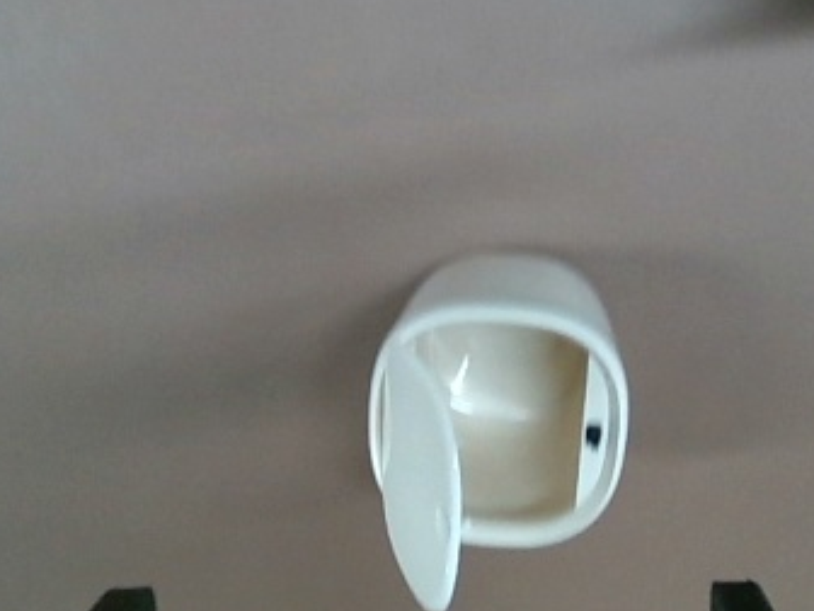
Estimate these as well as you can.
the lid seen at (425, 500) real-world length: 12cm.
